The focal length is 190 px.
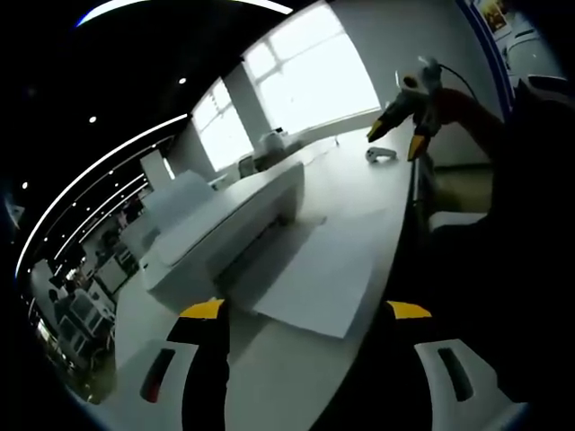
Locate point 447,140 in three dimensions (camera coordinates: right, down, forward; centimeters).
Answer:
(180.4, -94.1, 169.3)

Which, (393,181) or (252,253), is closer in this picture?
(252,253)

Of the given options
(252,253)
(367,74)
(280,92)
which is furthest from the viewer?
(280,92)

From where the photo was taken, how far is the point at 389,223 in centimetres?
34.8

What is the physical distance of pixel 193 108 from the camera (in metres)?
3.431

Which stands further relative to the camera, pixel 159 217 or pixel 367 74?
pixel 367 74

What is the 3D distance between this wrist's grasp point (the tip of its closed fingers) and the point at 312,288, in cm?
12.6

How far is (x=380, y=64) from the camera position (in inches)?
62.33

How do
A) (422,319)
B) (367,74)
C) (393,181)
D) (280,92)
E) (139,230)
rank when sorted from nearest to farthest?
1. (422,319)
2. (393,181)
3. (139,230)
4. (367,74)
5. (280,92)

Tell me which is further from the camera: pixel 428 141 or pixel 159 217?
pixel 159 217

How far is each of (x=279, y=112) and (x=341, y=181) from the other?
2.584 metres

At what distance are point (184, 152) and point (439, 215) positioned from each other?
592.7cm

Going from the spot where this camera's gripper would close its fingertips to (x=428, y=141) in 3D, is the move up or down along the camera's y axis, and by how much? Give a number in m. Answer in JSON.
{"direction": "up", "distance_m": 0.175}

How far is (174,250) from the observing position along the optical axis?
25.7cm

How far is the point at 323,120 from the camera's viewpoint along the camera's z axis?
245.0cm

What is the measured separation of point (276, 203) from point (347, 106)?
232.1cm

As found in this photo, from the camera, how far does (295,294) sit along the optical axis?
0.244 meters

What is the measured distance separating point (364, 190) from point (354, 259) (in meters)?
0.311

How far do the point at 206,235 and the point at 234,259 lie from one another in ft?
0.482

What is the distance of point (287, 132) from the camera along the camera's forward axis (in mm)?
2542

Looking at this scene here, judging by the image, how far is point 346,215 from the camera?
17.33 inches

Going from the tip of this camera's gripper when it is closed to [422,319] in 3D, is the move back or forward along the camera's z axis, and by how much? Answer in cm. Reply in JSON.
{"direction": "back", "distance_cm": 5.5}

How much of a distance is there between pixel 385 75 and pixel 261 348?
2.589m

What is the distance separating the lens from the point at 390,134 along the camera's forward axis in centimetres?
107.8

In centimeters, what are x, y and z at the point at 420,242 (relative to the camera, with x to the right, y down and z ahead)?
(26.5, 5.9, 36.5)

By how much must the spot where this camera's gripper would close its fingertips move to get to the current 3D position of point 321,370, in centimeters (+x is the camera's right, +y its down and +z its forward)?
(2.4, 12.5, 3.9)

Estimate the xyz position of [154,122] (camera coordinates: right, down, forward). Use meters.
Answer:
(-3.524, -2.253, 3.097)
